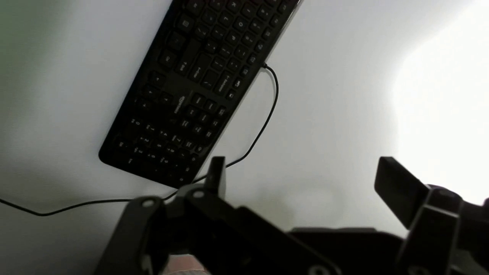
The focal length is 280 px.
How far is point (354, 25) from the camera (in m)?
0.424
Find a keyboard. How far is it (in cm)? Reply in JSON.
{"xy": [216, 37], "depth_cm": 35.0}
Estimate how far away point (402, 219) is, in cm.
13.5
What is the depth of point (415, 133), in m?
0.566
